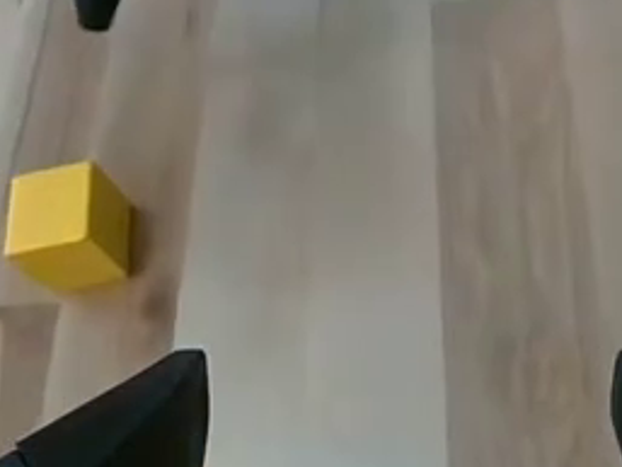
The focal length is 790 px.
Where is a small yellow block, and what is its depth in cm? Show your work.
Location: (68, 206)
Edges: (67, 165), (67, 291)
Span in pixels = 291 - 165 = 126 px
Actual span ≈ 4.3 cm
Depth = focal length · actual span / span in pixels = 790 · 4.3 / 126 = 27.0 cm
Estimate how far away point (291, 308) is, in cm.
25.2
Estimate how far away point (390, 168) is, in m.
0.27
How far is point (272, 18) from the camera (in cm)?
31.0
